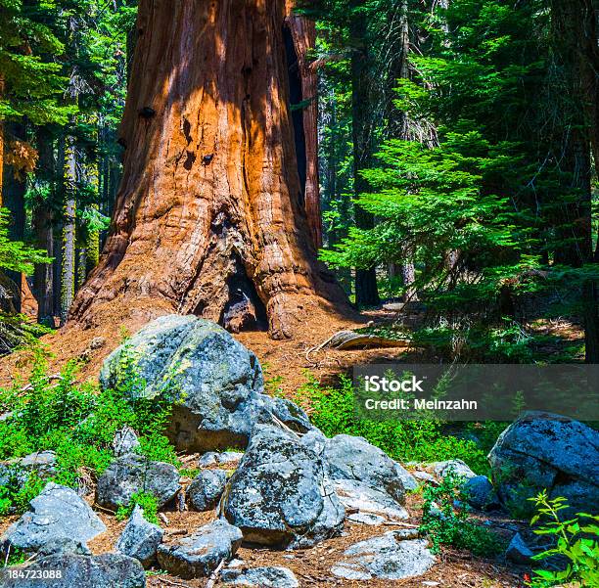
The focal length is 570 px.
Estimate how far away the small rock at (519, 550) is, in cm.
398.6
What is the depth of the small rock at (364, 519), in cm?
466.0
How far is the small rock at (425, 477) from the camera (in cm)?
590.4
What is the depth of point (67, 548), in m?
3.566
